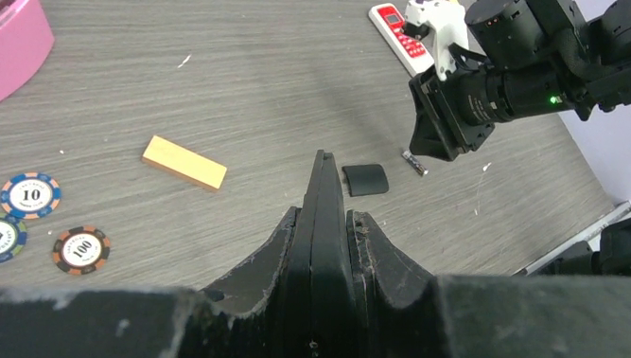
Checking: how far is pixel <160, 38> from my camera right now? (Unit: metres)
Pixel <160, 38> is at a depth of 0.46 m.
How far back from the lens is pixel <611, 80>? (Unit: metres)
Pixel <611, 80> appears at a camera distance of 0.29 m.
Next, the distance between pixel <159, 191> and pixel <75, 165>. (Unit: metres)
Measured point to point, pixel <159, 191> and pixel <75, 165> are 0.07 m apart.
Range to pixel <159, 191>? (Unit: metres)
Pixel <159, 191> is at a depth of 0.39 m.
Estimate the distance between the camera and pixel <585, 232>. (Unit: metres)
Seen from the camera, pixel <585, 232> lies at a depth of 0.65 m.
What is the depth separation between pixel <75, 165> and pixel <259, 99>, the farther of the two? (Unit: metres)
The offset in depth of pixel <259, 99> relative to pixel <75, 165> is 0.11 m.
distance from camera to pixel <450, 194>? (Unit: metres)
In camera coordinates, pixel <450, 194> has a depth of 0.55 m.
